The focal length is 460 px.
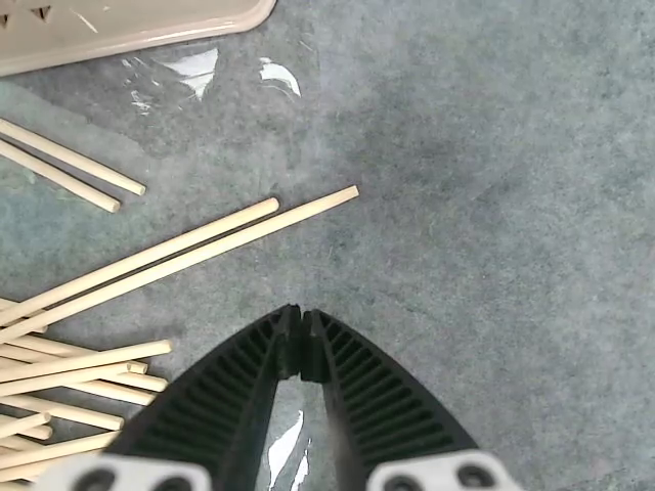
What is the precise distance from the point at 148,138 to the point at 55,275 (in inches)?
2.89

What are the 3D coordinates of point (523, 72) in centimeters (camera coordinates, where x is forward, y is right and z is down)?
(19.5, 7.8, -7.3)

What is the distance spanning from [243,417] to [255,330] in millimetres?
32

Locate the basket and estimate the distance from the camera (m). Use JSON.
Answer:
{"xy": [124, 25], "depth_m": 0.187}

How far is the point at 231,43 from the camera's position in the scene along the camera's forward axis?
20.1cm

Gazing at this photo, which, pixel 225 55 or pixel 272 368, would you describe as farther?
pixel 225 55

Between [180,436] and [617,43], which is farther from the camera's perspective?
[617,43]

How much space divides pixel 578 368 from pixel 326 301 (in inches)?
4.33

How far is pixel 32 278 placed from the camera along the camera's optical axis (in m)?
0.205

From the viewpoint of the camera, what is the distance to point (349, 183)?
0.652 feet

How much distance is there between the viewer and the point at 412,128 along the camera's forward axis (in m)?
0.197

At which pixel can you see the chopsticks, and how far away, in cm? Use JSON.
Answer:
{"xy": [177, 263], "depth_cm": 19.9}

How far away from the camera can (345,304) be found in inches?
7.86

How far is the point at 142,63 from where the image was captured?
20.2 cm

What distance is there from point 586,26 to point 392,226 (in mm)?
117

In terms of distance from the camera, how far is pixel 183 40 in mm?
200

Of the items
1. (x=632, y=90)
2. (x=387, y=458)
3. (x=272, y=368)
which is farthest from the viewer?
(x=632, y=90)

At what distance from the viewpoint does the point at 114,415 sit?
0.664ft

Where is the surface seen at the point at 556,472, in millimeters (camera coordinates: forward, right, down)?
(196, 93, 96)
